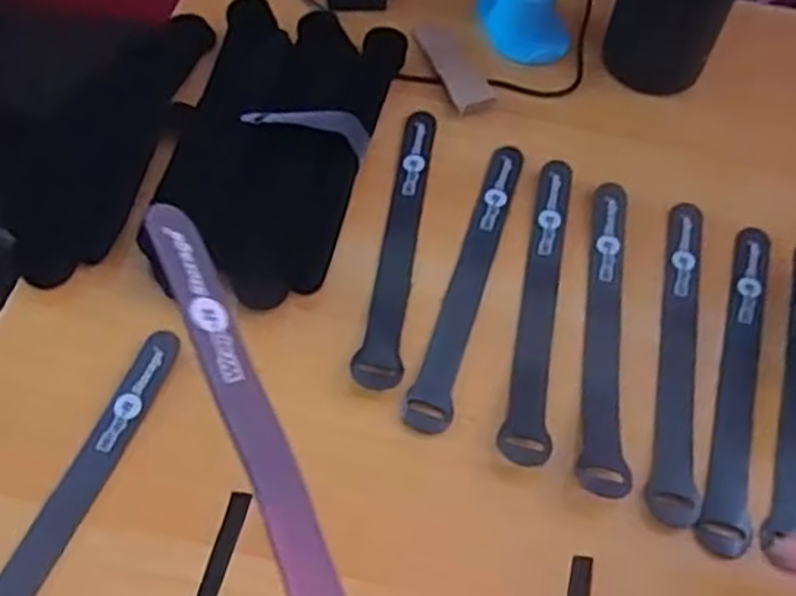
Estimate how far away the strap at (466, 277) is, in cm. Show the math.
Opposite edges: (500, 147), (421, 432)
Real size ≈ 16.3 cm
Size in pixels = √((500 - 421)² + (432 - 147)²) = 296 px
Focal length ≈ 820 px
Depth = focal length · real size / size in pixels = 820 · 16.3 / 296 = 45.2 cm
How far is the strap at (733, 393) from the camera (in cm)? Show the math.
Opposite edges: (741, 231), (720, 558)
Real size ≈ 17.1 cm
Size in pixels = √((741 - 720)² + (558 - 231)²) = 328 px
Depth = focal length · real size / size in pixels = 820 · 17.1 / 328 = 42.8 cm
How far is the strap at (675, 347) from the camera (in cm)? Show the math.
Opposite edges: (675, 206), (671, 528)
Real size ≈ 17.1 cm
Size in pixels = √((675 - 671)² + (528 - 206)²) = 322 px
Depth = focal length · real size / size in pixels = 820 · 17.1 / 322 = 43.5 cm
